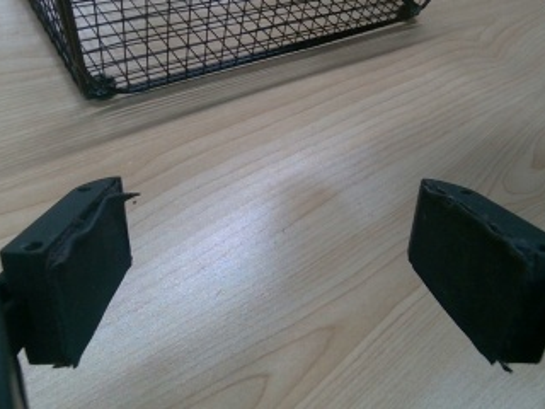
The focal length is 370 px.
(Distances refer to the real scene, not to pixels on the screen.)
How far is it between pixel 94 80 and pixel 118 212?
14.6 centimetres

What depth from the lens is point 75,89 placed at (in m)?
0.22

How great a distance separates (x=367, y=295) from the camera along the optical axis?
0.19 metres

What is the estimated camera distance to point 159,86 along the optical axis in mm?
236

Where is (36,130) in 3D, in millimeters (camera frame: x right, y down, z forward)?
(-132, -41, 197)

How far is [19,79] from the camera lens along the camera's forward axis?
21.3cm

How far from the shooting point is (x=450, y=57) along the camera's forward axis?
34.2cm

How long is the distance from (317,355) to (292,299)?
0.03 meters

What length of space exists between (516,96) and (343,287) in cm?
25.9

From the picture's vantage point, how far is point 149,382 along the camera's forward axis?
0.15m

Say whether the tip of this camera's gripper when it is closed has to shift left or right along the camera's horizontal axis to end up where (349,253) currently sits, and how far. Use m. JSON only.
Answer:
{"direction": "right", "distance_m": 0.044}

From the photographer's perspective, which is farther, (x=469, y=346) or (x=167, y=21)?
(x=167, y=21)

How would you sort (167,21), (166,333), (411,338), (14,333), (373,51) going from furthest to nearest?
(373,51)
(167,21)
(411,338)
(166,333)
(14,333)

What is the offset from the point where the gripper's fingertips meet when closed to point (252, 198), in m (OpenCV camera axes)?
(-0.008, 0.001, 0.100)

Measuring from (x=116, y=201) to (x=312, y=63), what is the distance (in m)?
0.23

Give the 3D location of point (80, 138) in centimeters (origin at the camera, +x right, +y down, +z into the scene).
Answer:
(-10.8, -3.7, 20.1)

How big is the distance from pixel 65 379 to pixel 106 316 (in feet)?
0.09

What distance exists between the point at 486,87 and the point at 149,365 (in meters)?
0.34

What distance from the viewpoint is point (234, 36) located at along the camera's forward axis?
0.28 m

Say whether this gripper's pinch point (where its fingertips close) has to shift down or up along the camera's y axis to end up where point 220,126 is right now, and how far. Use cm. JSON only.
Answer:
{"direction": "up", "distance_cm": 4.4}

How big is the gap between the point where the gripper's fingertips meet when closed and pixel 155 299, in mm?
90

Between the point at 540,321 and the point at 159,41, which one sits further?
the point at 159,41

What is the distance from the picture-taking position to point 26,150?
188 millimetres

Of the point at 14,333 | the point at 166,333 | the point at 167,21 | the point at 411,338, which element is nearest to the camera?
the point at 14,333

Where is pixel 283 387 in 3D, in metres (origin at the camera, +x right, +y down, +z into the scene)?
(0.005, 0.079, 0.159)

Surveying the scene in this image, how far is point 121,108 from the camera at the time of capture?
22.0cm

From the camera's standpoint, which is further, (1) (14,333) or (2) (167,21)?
(2) (167,21)
